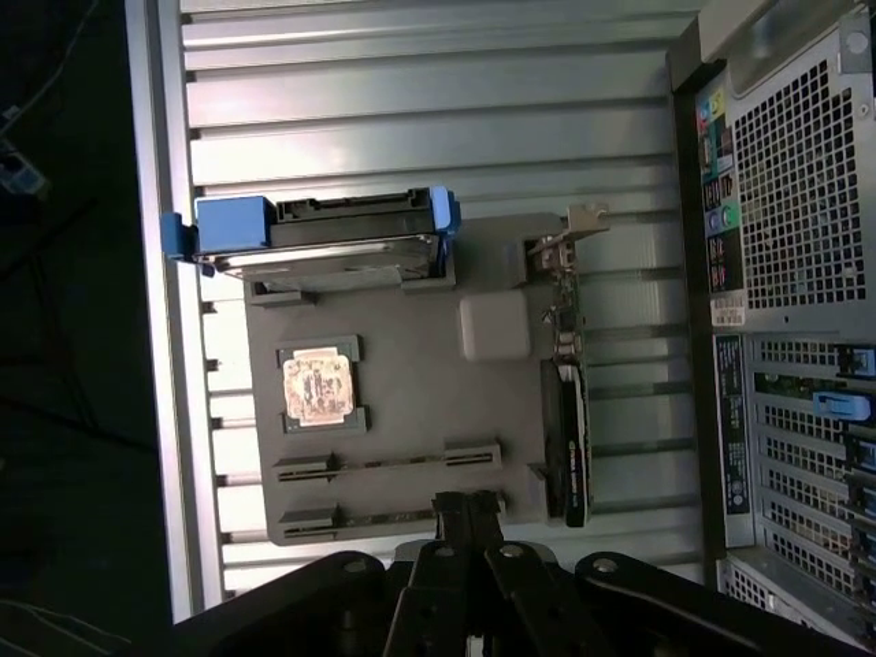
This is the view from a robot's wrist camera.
the silver processor chip grip opening: 4.3 centimeters.
